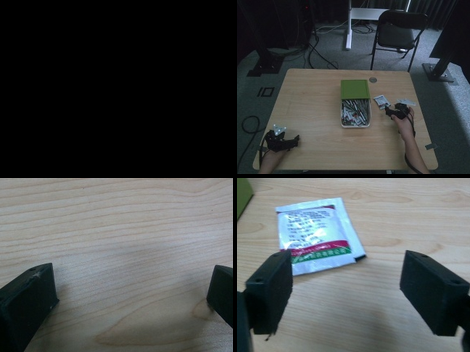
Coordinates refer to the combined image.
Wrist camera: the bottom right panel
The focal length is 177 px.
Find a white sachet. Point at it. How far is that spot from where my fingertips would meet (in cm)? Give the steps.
Where the fingertips would meet: at (343, 265), depth: about 11.2 cm
White sachet: at (318, 234), depth: about 15.7 cm
Forward = object depth - fingertip depth = 15.7 - 11.2 = 4.5 cm
Right of the fingertips: about -1.8 cm
Down from the fingertips: about -2.4 cm
Distance = sqrt(forward^2 + right^2 + down^2) = sqrt(4.5^2 + (-1.8)^2 + (-2.4)^2) = 5.4 cm
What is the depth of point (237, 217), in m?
0.19
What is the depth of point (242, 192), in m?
0.19
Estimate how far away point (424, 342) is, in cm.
11.1
